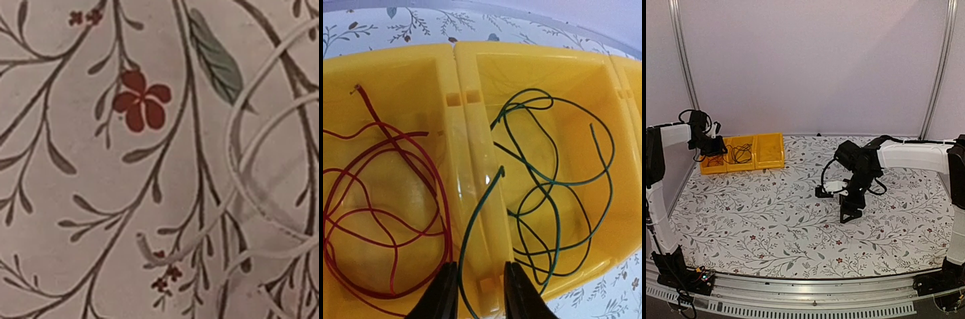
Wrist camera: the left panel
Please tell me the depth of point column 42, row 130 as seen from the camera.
0.144 m.
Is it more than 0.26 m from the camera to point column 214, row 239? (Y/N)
N
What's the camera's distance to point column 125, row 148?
About 0.141 m.
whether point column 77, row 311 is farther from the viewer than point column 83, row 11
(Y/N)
Y
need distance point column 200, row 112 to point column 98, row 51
Roughly 0.030 m.
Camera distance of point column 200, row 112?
Close to 0.136 m.
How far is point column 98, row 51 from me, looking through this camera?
About 0.136 m from the camera.
